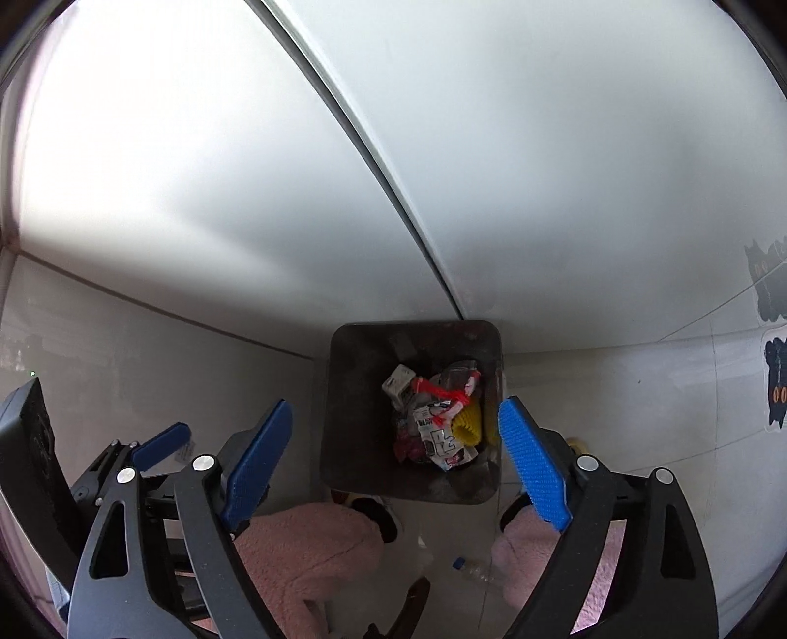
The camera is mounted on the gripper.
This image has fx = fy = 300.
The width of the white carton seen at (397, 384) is 2.0 in.
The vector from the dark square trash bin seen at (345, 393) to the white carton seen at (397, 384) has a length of 4.7 in.
